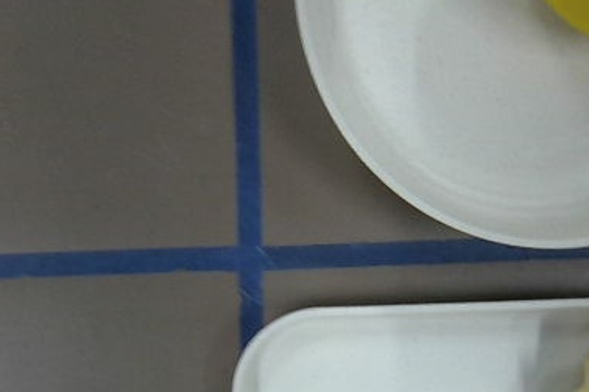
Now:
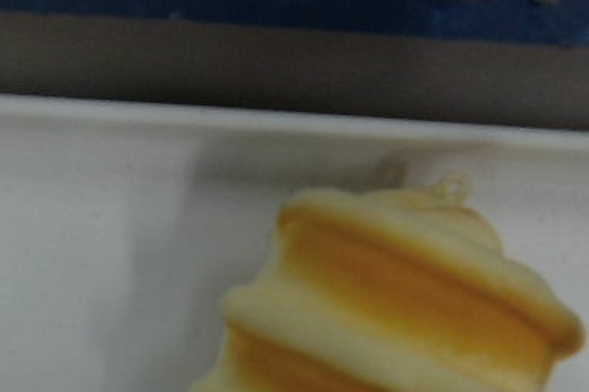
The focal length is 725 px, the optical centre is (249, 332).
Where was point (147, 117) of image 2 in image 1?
[528, 304]
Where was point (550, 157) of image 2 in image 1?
out of view
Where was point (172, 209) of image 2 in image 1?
[532, 343]
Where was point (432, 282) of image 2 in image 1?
out of view
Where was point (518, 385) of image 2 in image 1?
out of view
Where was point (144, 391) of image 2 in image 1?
out of view
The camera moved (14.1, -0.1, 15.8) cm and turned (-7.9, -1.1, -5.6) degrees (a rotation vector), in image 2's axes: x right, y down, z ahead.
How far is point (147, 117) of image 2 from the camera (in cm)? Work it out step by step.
Match in image 1: (528, 304)
Lens distortion: small
Without the rotation = (528, 304) rotated by (7.9, 1.1, 5.6) degrees = (554, 231)
Disparity in x = 554 − 147 = 407 px
Pixels from centre = 554 − 249 = 305 px
Depth = (focal length × move right − pixels from centre × move ahead) / disparity = (725 × 14.1 − 305 × 15.8) / 407 = (10222.5 − 4819) / 407 = 5403.5 / 407 = 13.3 cm
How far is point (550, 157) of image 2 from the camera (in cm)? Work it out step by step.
Match in image 1: out of view, so can't triangulate
Depth ≈ 13.7 cm
